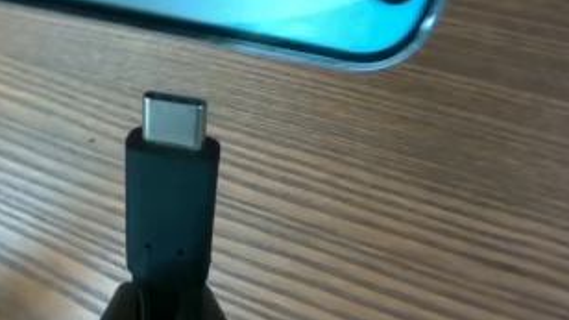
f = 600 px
- Could you check which is nearer to the camera, the spot at (518,230) or the spot at (71,211)? Answer in a sentence.
- Between the spot at (71,211) and the spot at (518,230), the nearer to the camera turns out to be the spot at (518,230).
- How far apart are the spot at (420,187) and the spot at (460,269) in real space, point to point? Give it in cm. Answer in a sentence.
- The spot at (420,187) and the spot at (460,269) are 3.5 cm apart.
- From where this photo was taken, how far away is the spot at (255,163)? Give it in cm. Answer in a sentence.
- The estimated depth of the spot at (255,163) from the camera is 27.1 cm.
- Find the distance between the spot at (255,163) and the spot at (518,230). Give it in cm. Answer in a sentence.
- The distance from the spot at (255,163) to the spot at (518,230) is 10.4 cm.
- What distance is the spot at (399,298) from the camera at? Give it in cm. Use a full sentence.
- The distance from the camera to the spot at (399,298) comes out to 26.9 cm.
